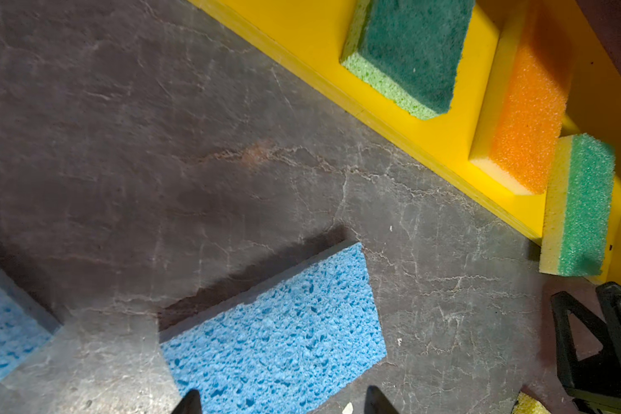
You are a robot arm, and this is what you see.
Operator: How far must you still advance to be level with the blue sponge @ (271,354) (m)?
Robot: That'd be 0.048 meters.
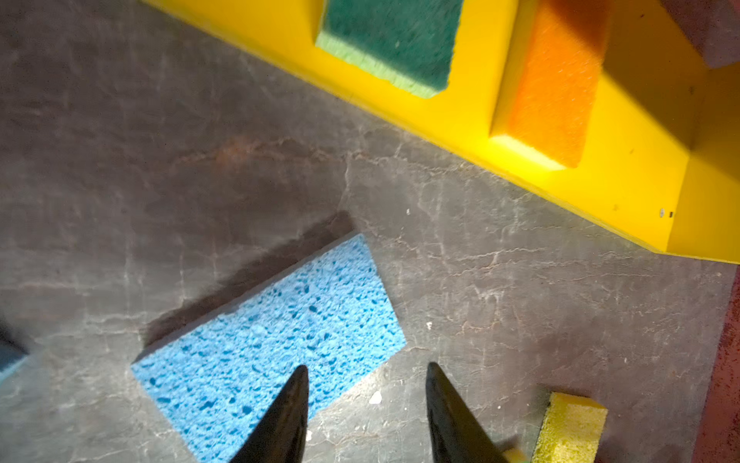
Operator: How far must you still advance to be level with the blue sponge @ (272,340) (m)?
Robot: That'd be 0.035 meters.
